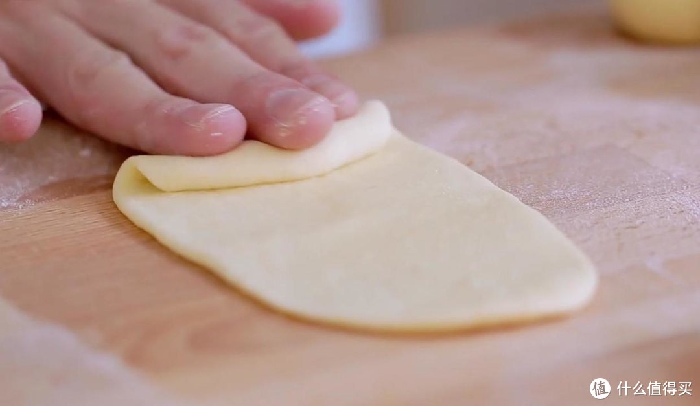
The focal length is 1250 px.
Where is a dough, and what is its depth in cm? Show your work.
Position in the image: (358, 231)
Edges: (113, 189), (596, 280)
Size in pixels = √((596 - 113)² + (280 - 189)²) = 491 px
Physical size ≈ 11.5 cm
Depth = focal length · physical size / size in pixels = 1250 · 11.5 / 491 = 29.3 cm
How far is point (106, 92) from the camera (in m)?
0.343
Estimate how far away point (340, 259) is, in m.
0.284
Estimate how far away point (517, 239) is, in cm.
28.7
